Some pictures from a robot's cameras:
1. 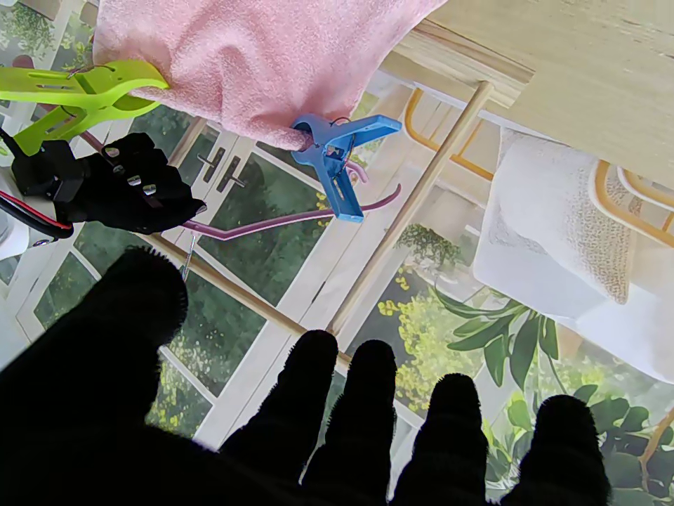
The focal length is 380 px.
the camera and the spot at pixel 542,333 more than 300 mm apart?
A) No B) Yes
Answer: B
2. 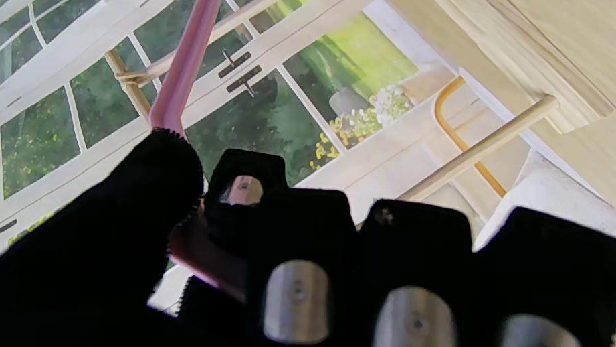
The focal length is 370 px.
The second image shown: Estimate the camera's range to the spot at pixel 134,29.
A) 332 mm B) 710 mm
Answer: B
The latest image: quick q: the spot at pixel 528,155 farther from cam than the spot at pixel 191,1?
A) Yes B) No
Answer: B
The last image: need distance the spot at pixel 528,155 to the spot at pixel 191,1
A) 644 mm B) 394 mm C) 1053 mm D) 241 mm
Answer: A
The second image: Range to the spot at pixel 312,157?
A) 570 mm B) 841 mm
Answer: A
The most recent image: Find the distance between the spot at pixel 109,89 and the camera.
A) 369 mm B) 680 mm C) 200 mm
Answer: B
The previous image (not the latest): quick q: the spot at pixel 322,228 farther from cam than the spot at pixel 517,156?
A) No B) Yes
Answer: B
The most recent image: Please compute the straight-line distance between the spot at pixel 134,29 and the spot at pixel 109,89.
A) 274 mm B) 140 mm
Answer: B
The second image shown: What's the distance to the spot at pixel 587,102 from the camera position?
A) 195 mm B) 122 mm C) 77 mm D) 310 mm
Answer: D
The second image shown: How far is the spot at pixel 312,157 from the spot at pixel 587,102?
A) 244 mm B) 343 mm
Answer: B
